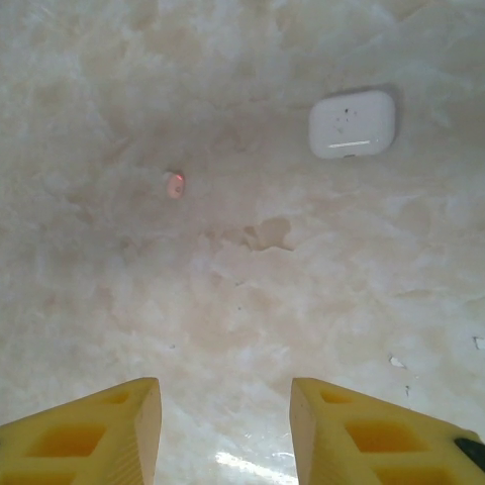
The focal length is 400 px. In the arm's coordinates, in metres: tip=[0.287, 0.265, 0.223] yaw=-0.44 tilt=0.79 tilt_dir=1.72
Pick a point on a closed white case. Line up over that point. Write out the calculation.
Closed white case: pixel (352, 124)
Going straight down, the gripper lands at: (372, 346)
Gap right in the image ≈ 0.002 m
Gap up in the image ≈ 0.151 m
Image right, in the arm's axes = (cos(yaw), sin(yaw)) = (cos(-0.44), sin(-0.44)) = (0.905, -0.426)
Image up, in the arm's axes = (-sin(yaw), cos(yaw)) = (0.426, 0.905)
Move = gap right · image right + gap up · image up = 0.002 · (0.905, -0.426) + 0.151 · (0.426, 0.905) = (0.066, 0.136) m
Goal = tip + move = (0.287, 0.265) + (0.066, 0.136) = (0.353, 0.401) m
Length of the move = √(0.066² + 0.136²) = 0.151 m
Lined up to begin with (within 0.02 m)? 0.151 ≥ 0.02, so no
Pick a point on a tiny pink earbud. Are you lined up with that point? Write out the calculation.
Tiny pink earbud: pixel (175, 184)
Going straight down, the gripper lands at: (372, 346)
Gap right in the image ≈ -0.159 m
Gap up in the image ≈ 0.141 m
Image right, in the arm's axes = (cos(yaw), sin(yaw)) = (cos(-0.44), sin(-0.44)) = (0.905, -0.426)
Image up, in the arm's axes = (-sin(yaw), cos(yaw)) = (0.426, 0.905)
Move = gap right · image right + gap up · image up = -0.159 · (0.905, -0.426) + 0.141 · (0.426, 0.905) = (-0.084, 0.195) m
Goal = tip + move = (0.287, 0.265) + (-0.084, 0.195) = (0.203, 0.460) m
Length of the move = √((-0.084)² + 0.195²) = 0.212 m
Lined up (within 0.02 m)? 0.212 ≥ 0.02, so no
